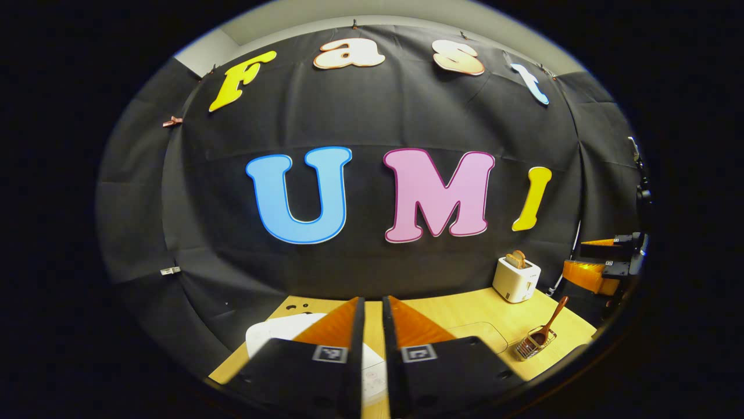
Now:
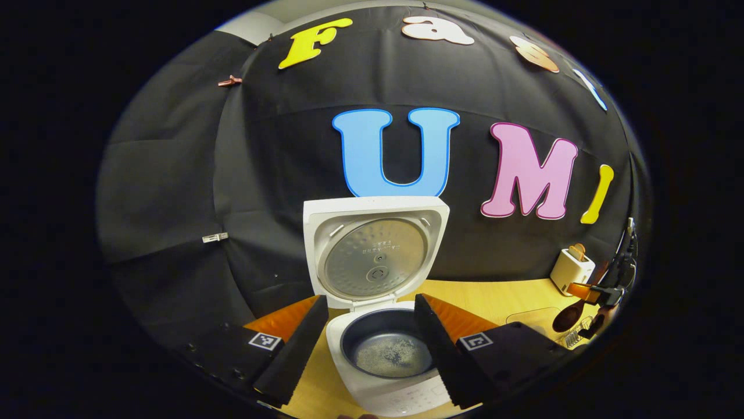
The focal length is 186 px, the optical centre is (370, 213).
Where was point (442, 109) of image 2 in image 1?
[334, 147]
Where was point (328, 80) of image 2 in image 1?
[244, 125]
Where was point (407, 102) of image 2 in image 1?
[305, 143]
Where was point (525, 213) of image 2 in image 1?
[436, 234]
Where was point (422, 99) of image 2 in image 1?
[318, 138]
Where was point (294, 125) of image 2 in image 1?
[219, 171]
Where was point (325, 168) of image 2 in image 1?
[246, 210]
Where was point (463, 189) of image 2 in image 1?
[366, 219]
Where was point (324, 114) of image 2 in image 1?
[239, 161]
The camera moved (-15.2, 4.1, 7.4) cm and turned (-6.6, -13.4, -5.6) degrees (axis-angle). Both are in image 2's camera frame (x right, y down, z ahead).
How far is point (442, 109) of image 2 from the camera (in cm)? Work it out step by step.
Same point in image 1: (334, 147)
Lens distortion: too large to triangulate
Estimated depth ≈ 39.4 cm
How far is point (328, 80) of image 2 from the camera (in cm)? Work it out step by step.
Same point in image 1: (244, 125)
Lens distortion: too large to triangulate
Estimated depth ≈ 42.8 cm
